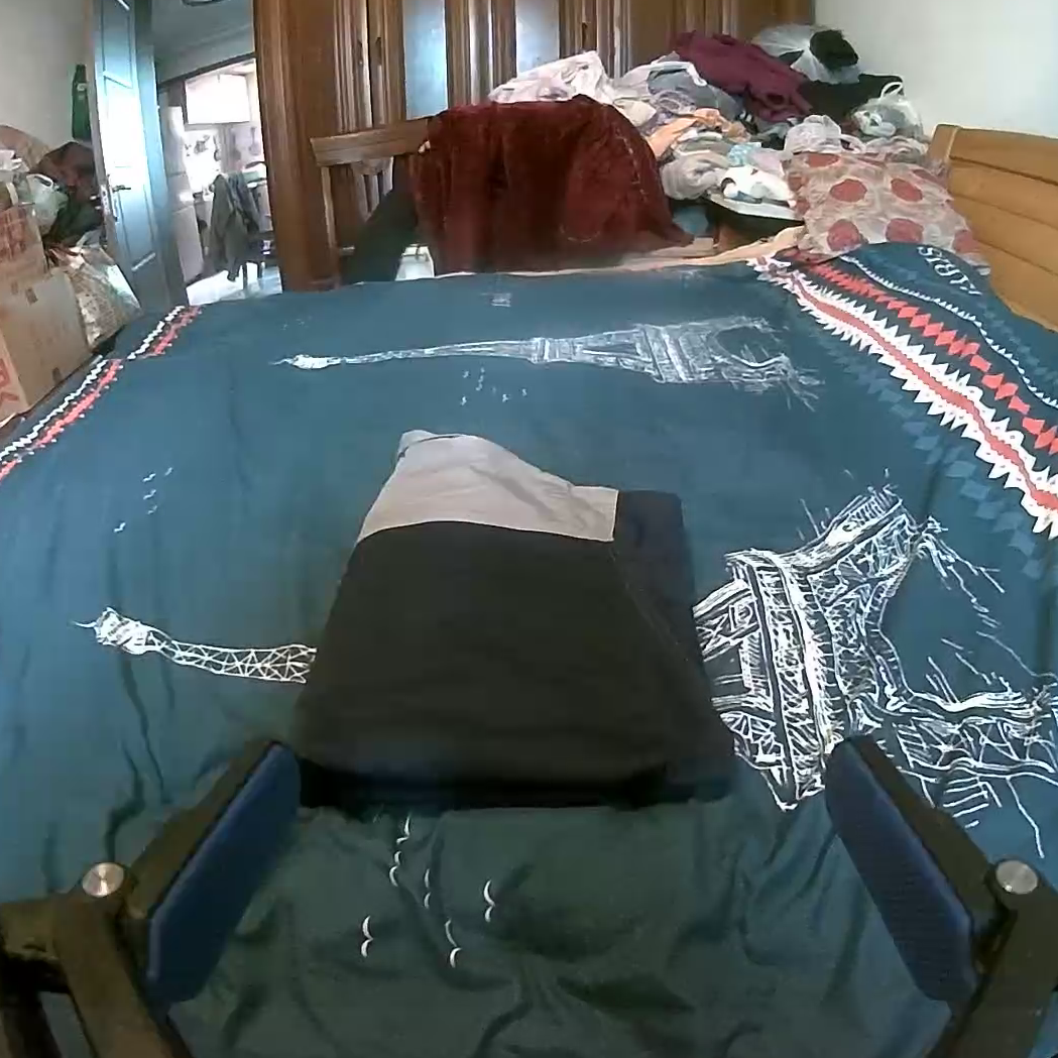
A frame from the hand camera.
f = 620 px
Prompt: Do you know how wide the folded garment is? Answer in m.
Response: 0.242m

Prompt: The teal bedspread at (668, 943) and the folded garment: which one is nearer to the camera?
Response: the teal bedspread

